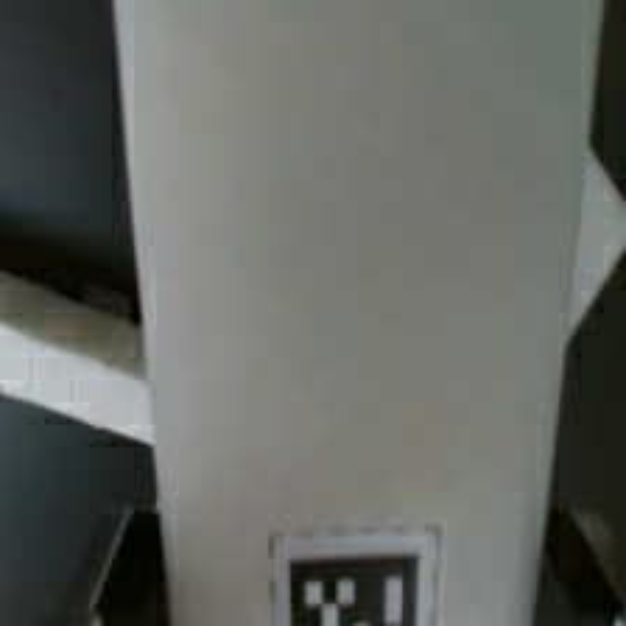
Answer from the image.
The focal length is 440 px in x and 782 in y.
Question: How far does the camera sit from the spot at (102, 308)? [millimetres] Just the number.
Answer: 244

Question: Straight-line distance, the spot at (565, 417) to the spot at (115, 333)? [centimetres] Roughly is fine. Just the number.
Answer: 25

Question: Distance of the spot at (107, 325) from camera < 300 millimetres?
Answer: yes

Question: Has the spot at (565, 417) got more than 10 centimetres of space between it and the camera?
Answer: yes

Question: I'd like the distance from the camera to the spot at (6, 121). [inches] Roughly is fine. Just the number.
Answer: 9

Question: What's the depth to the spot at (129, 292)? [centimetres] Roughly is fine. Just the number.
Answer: 24

